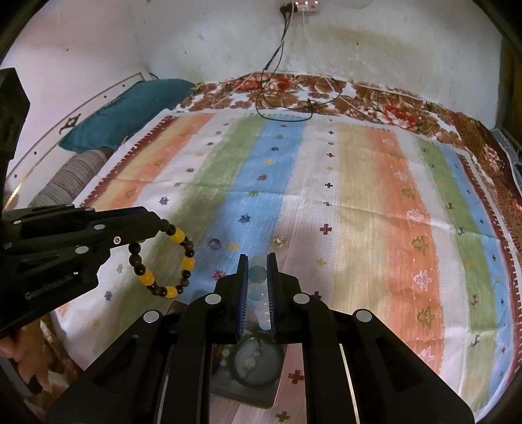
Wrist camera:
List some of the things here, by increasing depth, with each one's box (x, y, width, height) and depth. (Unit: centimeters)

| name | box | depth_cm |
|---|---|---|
| teal pillow | [59, 79, 135, 74] | 60.0 |
| black power cable | [255, 3, 88, 119] | 65.5 |

